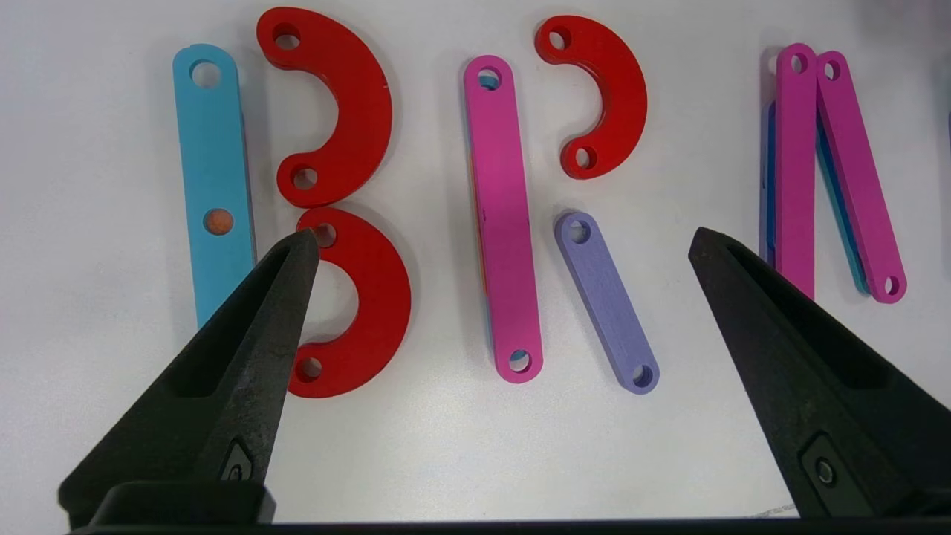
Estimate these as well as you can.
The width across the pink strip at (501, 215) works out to 2.1 cm.
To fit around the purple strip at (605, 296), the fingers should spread 2.0 cm.
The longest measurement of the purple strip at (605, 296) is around 8.9 cm.
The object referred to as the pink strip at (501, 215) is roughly 13.3 cm long.
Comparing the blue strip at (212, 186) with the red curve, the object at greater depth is the red curve.
